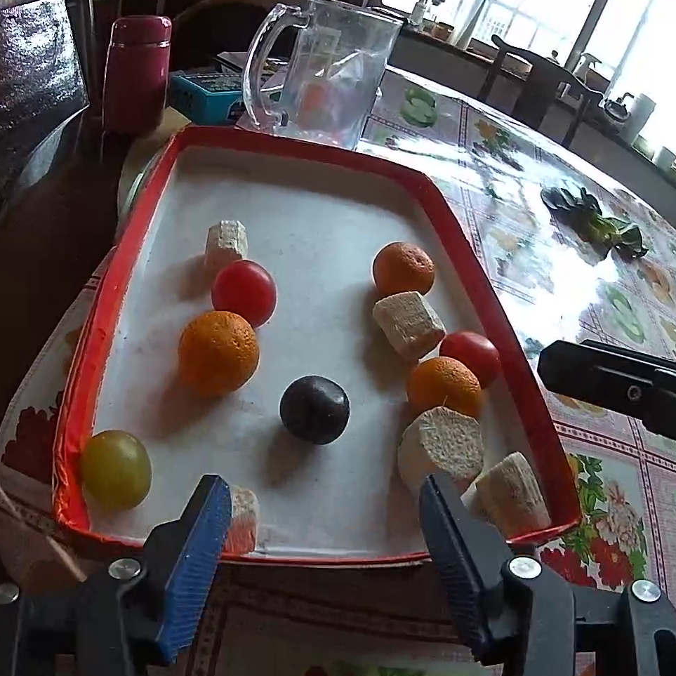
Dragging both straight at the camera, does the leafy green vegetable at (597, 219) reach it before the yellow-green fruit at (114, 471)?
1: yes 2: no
2
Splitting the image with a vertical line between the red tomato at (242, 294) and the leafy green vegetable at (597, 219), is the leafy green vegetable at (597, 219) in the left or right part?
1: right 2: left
1
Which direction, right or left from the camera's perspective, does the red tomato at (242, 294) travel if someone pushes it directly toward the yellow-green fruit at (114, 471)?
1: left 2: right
1
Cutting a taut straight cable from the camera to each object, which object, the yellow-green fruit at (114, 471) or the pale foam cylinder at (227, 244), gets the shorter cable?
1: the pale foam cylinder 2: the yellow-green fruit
2
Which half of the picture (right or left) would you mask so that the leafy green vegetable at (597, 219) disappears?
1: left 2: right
2
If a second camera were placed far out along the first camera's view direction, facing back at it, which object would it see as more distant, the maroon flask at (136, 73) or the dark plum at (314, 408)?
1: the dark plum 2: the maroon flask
1
